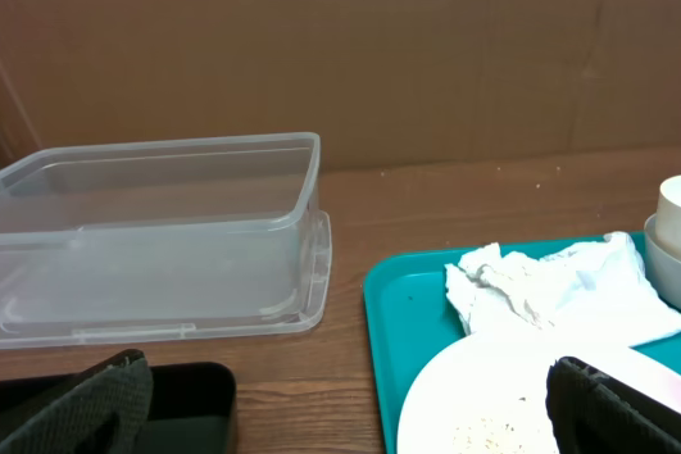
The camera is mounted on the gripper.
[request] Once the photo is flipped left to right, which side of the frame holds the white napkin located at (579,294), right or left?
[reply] Left
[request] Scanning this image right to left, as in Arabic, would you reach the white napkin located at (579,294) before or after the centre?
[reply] Before
